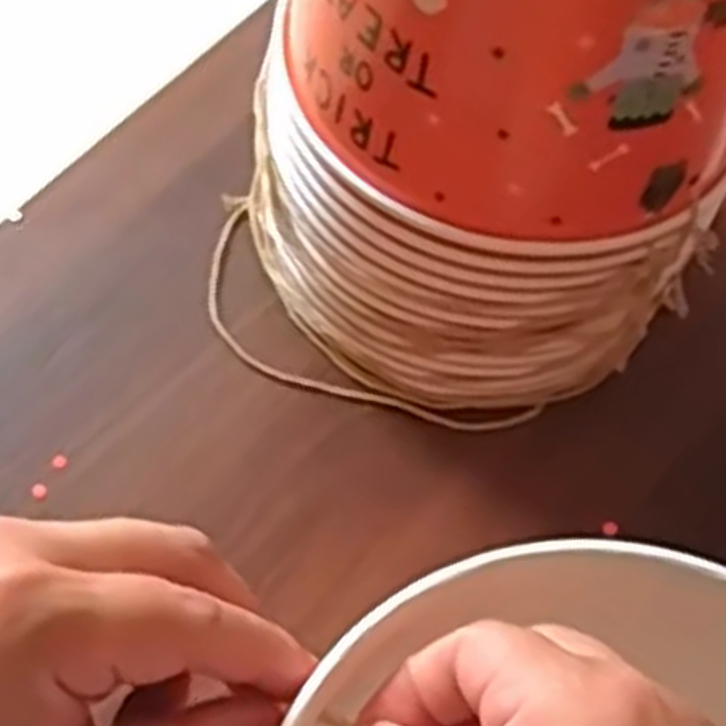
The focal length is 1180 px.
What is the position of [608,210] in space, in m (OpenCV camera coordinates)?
(0.074, -0.045, 0.378)

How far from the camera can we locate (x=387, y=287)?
416mm

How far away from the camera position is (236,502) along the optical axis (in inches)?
16.84

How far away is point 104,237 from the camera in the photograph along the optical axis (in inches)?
19.22

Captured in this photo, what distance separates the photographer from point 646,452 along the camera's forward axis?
460mm

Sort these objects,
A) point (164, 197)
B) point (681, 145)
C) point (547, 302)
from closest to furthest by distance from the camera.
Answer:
point (681, 145) → point (547, 302) → point (164, 197)

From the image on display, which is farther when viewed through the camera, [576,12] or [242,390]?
[242,390]

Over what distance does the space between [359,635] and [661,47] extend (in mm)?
176

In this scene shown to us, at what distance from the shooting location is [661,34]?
33.0 centimetres

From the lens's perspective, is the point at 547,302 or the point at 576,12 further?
the point at 547,302

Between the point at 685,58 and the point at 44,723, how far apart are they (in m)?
0.239

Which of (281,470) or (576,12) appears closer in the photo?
(576,12)

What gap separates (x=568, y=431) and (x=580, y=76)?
162 mm

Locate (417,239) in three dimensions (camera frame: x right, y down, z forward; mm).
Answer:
(17, -39, 396)

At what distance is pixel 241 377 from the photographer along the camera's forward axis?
18.03 inches

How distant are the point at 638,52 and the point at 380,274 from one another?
117 mm

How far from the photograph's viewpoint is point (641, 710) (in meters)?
0.217

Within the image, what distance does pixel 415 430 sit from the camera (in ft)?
1.487

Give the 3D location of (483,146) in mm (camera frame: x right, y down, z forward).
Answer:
(34, -62, 361)

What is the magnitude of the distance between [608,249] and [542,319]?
3.3 centimetres

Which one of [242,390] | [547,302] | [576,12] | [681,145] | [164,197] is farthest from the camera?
[164,197]

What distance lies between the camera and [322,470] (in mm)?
440

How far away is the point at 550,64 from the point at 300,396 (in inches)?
6.65
